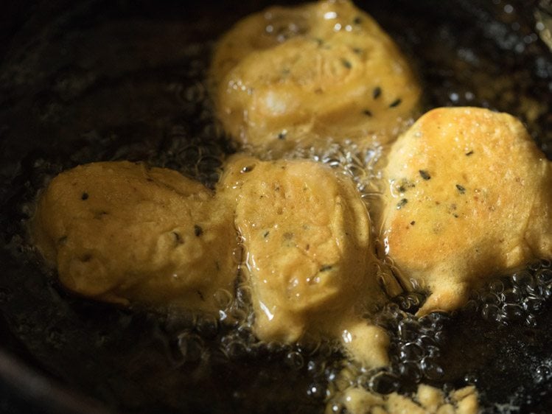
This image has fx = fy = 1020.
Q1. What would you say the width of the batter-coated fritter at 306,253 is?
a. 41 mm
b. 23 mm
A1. a

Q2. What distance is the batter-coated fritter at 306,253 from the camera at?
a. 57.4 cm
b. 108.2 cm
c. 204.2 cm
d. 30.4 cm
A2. d

